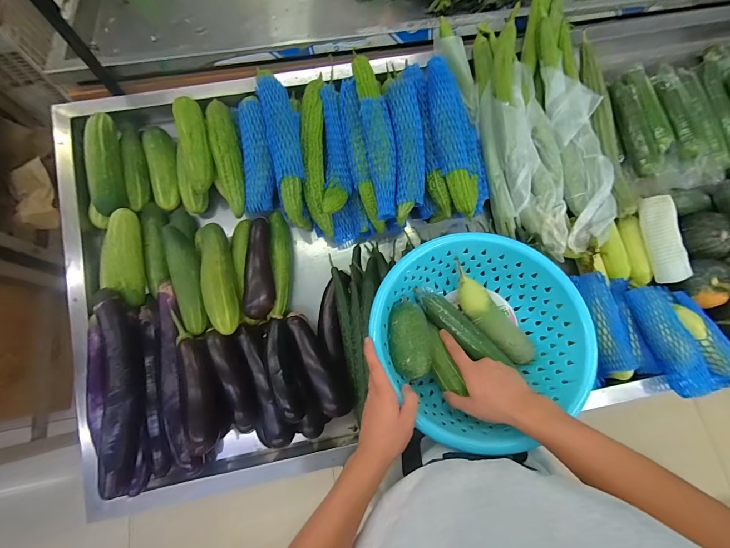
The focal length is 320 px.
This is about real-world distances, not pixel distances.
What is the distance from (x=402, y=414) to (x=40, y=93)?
6.047ft

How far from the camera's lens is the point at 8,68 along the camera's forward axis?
3.848ft

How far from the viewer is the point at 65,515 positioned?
1146 millimetres

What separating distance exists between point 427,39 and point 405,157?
0.378 metres

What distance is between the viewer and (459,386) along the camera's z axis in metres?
0.503

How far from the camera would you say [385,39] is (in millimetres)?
775

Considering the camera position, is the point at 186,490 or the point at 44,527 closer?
the point at 44,527

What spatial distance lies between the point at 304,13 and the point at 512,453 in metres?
1.129

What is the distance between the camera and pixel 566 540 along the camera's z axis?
246 millimetres

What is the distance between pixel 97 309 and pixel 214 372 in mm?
251

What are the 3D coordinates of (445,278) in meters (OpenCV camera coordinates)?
(0.149, 0.009, 0.598)

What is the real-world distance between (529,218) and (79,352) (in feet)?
3.201

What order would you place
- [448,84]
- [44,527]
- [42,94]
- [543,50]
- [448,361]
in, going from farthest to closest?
[42,94]
[44,527]
[543,50]
[448,84]
[448,361]

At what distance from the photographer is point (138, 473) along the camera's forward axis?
0.594 meters

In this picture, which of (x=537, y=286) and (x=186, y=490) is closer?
(x=537, y=286)

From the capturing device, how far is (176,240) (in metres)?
0.639

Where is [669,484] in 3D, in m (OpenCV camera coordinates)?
(0.295, 0.204, 0.312)

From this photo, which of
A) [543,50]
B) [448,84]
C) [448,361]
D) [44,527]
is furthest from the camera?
[44,527]

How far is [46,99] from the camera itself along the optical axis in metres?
1.318

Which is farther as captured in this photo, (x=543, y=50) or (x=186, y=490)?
(x=186, y=490)

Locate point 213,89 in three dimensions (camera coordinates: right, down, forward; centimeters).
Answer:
(-34.5, -42.1, 73.5)

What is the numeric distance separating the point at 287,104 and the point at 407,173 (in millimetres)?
293

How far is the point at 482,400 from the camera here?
0.431 metres
